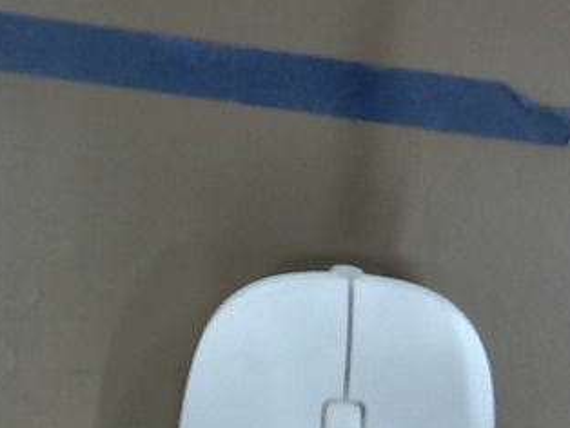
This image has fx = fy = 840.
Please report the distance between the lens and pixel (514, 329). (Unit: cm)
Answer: around 16.4 cm
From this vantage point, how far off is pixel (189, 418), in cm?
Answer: around 14.5 cm
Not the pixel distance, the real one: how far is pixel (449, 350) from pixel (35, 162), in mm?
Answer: around 80 mm
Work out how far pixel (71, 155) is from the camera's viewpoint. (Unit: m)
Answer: around 0.149 m
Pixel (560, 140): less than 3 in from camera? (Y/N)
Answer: N
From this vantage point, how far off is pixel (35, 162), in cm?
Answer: around 14.9 cm
